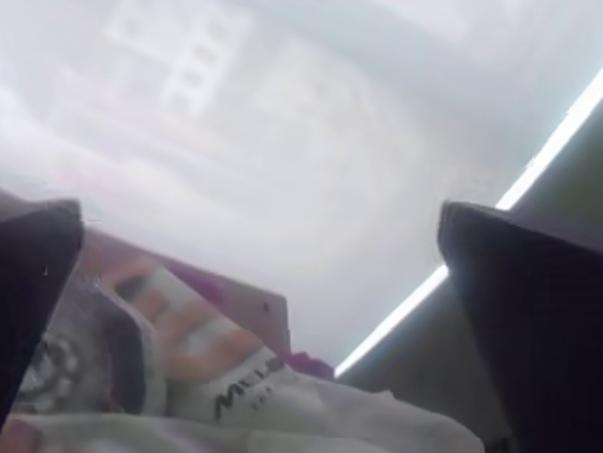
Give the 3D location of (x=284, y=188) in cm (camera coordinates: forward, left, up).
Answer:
(70.5, 2.0, 4.6)

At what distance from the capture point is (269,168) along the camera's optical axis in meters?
0.68

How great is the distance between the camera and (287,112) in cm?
63.8

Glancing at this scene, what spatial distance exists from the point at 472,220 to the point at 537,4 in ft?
1.89

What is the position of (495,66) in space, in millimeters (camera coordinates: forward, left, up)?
(616, -223, 172)

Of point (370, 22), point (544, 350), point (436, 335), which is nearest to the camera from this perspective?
point (544, 350)

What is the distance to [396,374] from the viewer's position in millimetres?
891

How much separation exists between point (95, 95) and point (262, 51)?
0.20 metres

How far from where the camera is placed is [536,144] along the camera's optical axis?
2.268 ft

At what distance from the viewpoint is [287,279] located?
806mm

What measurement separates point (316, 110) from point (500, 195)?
0.926 feet

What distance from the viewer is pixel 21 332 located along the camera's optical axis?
0.285ft

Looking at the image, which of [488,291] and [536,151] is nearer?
[488,291]

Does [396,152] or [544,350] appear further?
[396,152]

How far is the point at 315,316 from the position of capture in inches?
33.98

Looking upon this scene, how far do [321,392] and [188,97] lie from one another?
41.1 cm

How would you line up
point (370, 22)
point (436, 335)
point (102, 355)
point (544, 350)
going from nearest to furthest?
point (544, 350)
point (102, 355)
point (370, 22)
point (436, 335)

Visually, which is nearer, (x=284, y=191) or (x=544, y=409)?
(x=544, y=409)

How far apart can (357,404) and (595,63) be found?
20.78 inches

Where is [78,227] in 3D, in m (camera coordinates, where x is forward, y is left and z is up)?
(0.106, 0.042, -0.002)

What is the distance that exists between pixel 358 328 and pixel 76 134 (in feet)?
1.66

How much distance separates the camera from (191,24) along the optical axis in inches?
22.33

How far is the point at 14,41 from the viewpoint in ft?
1.83
